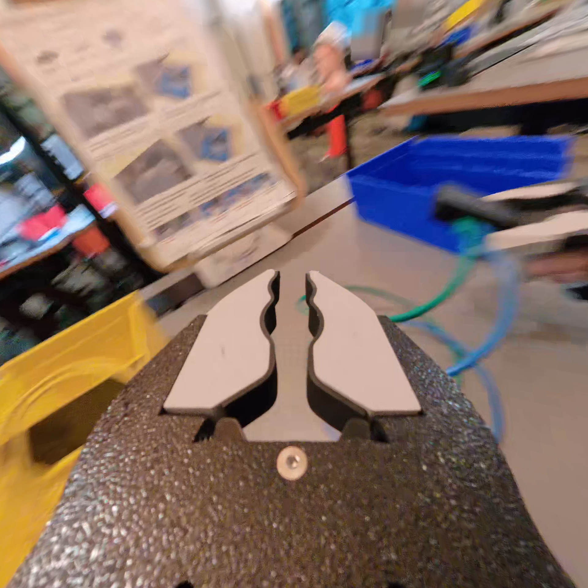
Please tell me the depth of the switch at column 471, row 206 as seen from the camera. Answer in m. 0.230 metres, roughly.
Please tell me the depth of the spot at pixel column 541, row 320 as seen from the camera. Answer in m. 0.288 metres, roughly.
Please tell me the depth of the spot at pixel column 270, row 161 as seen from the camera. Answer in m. 0.495 metres, roughly.
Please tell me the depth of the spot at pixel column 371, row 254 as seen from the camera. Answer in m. 0.470 metres, roughly.
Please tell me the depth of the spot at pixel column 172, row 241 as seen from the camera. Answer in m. 0.443 metres, roughly.
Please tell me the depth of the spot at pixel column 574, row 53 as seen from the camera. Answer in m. 0.540 metres, roughly.
